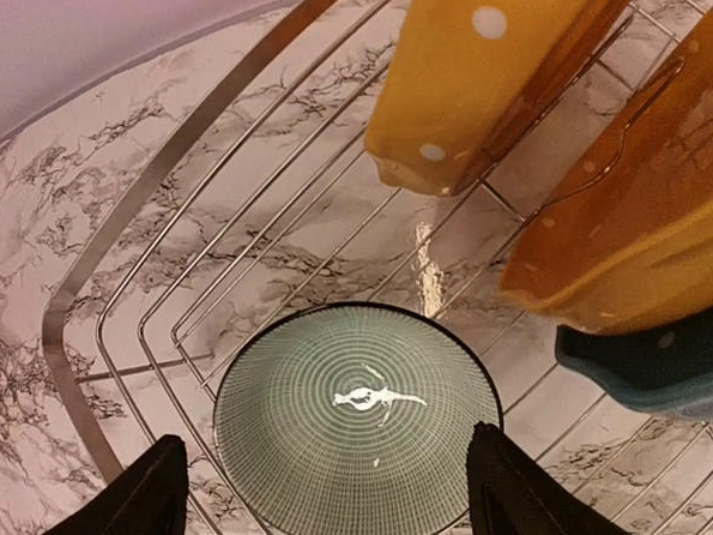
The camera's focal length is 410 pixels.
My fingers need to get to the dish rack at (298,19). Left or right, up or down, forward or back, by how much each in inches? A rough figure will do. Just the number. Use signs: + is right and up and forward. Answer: (0, 4, 5)
